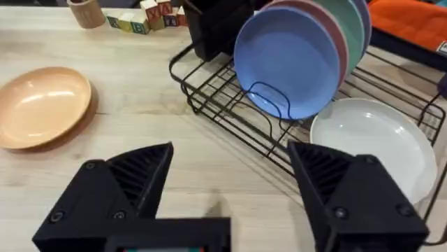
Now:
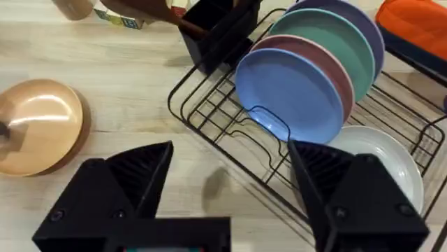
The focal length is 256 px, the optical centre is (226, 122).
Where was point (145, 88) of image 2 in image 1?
[148, 78]
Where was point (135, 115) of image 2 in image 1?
[137, 99]
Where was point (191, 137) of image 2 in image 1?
[190, 118]
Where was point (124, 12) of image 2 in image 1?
out of view
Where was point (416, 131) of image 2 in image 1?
[417, 109]
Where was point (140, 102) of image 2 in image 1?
[143, 89]
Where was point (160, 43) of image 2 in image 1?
[165, 44]
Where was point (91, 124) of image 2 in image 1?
[93, 107]
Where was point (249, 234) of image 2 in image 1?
[252, 209]
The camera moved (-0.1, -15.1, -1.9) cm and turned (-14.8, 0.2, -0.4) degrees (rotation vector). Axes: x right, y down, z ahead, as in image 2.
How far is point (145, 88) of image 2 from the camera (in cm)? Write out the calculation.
In image 1: (148, 78)
Lens distortion: small
Corrected for the turn = (148, 78) rotated by (14.8, -0.2, 0.4) degrees = (141, 4)
Disparity in y = 4 − 88 = -84 px
Pixels from centre = 4 − 122 = -118 px
Depth = (focal length × move down − pixels from centre × move ahead) / disparity = (256 × (-15.1) − (-118) × (-1.9)) / (-84) = (-3865.6 − 224.2) / (-84) = -4089.8 / (-84) = 48.7 cm
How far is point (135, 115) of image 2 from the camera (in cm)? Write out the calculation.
In image 1: (137, 99)
Lens distortion: small
Corrected for the turn = (137, 99) rotated by (14.8, -0.2, 0.4) degrees = (131, 28)
Disparity in y = 28 − 115 = -87 px
Pixels from centre = 28 − 122 = -94 px
Depth = (focal length × move down − pixels from centre × move ahead) / disparity = (256 × (-15.1) − (-94) × (-1.9)) / (-87) = (-3865.6 − 178.6) / (-87) = -4044.2 / (-87) = 46.5 cm
